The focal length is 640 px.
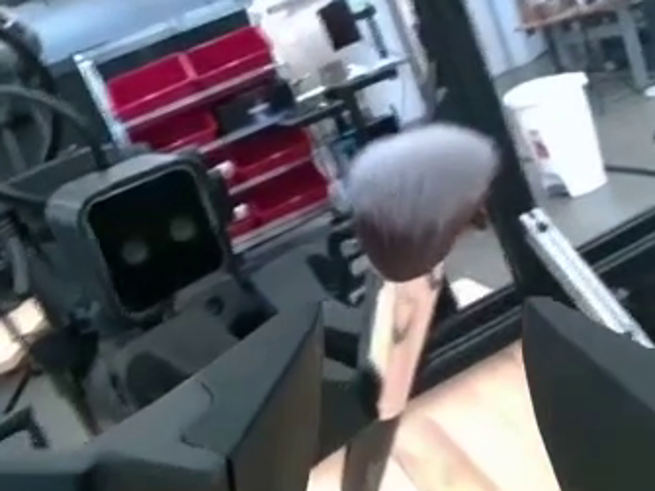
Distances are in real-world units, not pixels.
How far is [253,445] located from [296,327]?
0.03 metres

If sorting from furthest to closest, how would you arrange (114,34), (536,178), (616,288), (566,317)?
(114,34) > (536,178) > (616,288) > (566,317)

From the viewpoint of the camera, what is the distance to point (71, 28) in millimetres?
4262

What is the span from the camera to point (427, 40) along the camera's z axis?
0.52m

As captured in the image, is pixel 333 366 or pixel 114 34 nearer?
pixel 333 366

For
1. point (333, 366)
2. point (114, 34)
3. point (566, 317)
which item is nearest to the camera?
point (566, 317)

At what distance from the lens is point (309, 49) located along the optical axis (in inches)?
150.38

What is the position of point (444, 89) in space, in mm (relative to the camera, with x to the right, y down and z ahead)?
(99, -131, 521)

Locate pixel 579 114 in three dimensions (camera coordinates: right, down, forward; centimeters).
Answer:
(130.1, -67.5, 315.3)

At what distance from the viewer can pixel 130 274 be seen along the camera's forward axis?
219 mm

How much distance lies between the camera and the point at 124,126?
3.87 meters

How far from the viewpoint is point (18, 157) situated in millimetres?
338

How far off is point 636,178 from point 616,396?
3447 millimetres

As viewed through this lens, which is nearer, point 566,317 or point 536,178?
point 566,317

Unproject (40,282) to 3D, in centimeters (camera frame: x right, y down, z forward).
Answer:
(-11.7, 1.5, 26.8)

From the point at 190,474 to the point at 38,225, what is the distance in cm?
23.7

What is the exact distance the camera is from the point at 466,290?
0.71 meters

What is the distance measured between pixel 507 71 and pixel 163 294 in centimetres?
481.9

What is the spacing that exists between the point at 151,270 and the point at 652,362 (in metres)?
0.18

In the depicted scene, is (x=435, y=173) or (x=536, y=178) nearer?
(x=435, y=173)

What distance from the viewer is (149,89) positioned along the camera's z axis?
12.630 feet

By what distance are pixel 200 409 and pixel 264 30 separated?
13.051 feet

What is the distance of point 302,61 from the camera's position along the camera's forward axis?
12.556 ft
